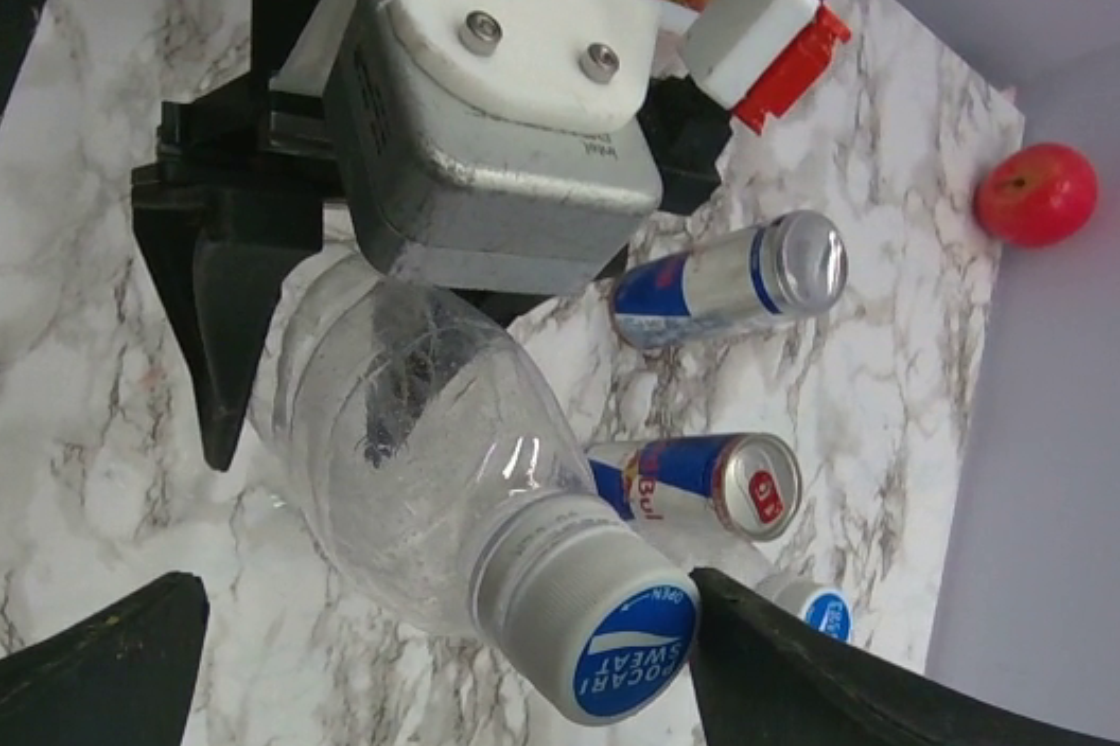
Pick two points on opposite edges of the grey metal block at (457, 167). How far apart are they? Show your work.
Actual size ~ 5.0 cm
Opposite edges: (326, 92), (611, 255)
Size in pixels = sqrt((611 - 326)**2 + (255 - 92)**2) = 328 px
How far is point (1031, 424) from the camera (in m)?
0.652
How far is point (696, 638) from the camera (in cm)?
13.3
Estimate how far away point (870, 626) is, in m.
0.629
